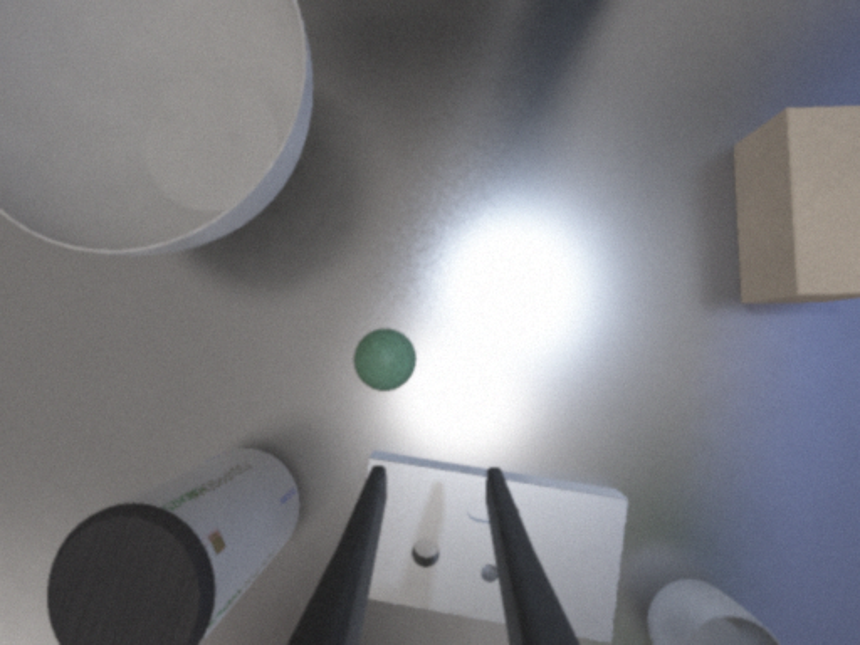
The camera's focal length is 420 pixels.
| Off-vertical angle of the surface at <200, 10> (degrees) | 36 |
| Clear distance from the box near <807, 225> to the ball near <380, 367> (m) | 0.215 |
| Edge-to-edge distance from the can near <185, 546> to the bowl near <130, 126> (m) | 0.115 |
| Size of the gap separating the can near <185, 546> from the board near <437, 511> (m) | 0.042 |
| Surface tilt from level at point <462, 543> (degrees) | 0 |
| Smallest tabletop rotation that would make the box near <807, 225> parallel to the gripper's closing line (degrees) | 89 |
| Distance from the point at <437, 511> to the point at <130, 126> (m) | 0.328 |
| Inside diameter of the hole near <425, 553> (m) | 0.017 |
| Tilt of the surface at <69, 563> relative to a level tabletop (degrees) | 0 |
